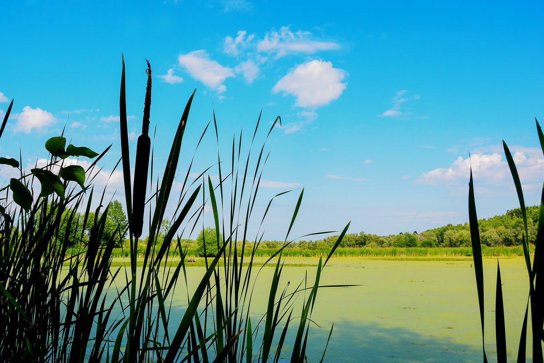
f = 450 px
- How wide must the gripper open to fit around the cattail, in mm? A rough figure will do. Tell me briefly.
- Close to 24 millimetres.
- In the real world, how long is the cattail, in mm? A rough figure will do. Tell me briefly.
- Approximately 320 millimetres.
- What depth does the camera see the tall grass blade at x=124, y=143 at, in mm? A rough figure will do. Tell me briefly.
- 811 millimetres or so.
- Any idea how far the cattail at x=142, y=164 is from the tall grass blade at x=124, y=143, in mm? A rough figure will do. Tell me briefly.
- Straight line: 49 millimetres.
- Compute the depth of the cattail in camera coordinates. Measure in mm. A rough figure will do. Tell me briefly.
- Close to 815 millimetres.
